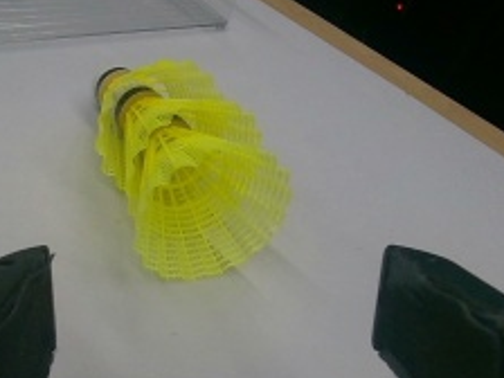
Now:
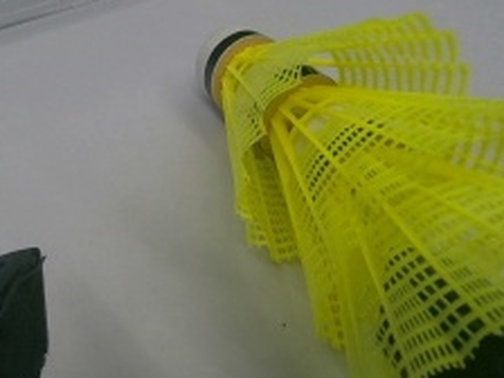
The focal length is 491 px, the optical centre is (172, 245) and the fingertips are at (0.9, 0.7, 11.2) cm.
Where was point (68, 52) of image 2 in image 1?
[12, 68]
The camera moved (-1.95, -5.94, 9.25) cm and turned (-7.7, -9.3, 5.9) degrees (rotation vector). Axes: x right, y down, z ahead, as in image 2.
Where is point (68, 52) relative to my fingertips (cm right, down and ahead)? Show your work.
Match in image 1: (12, 68)
Lens distortion: small
With the camera's turn undone = (12, 68) rotated by (7.7, 9.3, -5.9) degrees = (69, 13)
Disparity in y = 13 − 52 = -39 px
Pixels from centre = 13 − 245 = -232 px
Depth = (focal length × move down − pixels from centre × move ahead) / disparity = (491 × (-5.94) − (-232) × 9.25) / (-39) = (-2916.54 − (-2146)) / (-39) = -770.54 / (-39) = 19.8 cm
Right of the camera = (x − centre x) × depth / focal length = (68 − 172) × 19.8 / 491 = -4.2 cm
Down from the camera = (y − centre y) × depth / focal length = (52 − 245) × 19.8 / 491 = -7.8 cm
Offset = (right, down, depth) − fingertips = (-4.2, -7.8, 19.8) − (0.9, 0.7, 11.2) = (-5.1, -8.5, 8.6) cm
Would closing now pinch that exact spot? no
